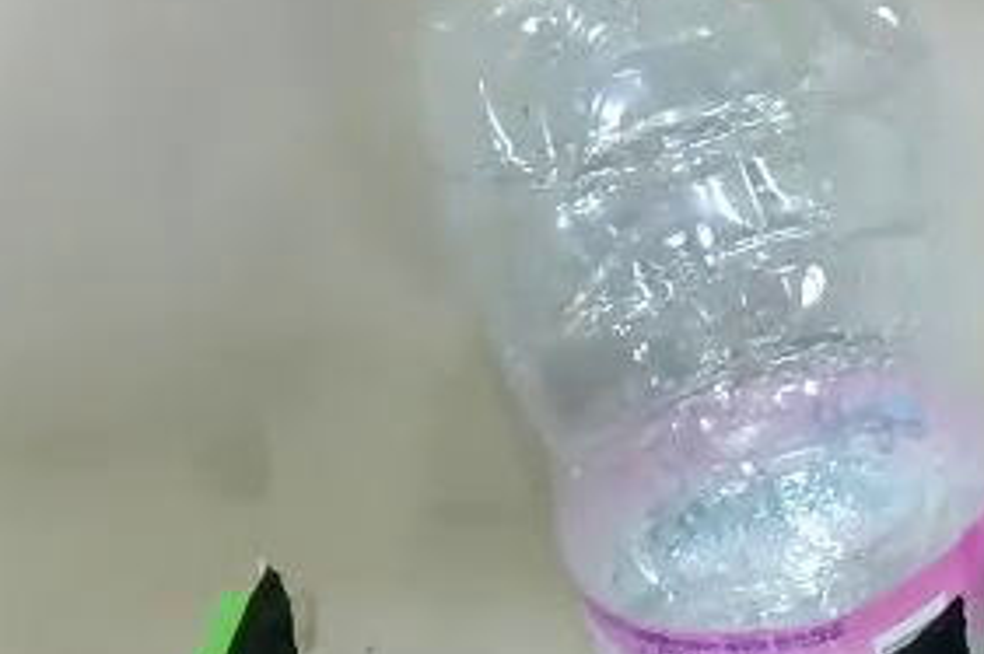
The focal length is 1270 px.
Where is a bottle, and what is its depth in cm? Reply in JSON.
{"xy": [677, 96], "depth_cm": 11.5}
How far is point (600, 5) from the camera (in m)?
0.115
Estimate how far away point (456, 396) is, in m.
0.168
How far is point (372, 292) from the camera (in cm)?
16.3
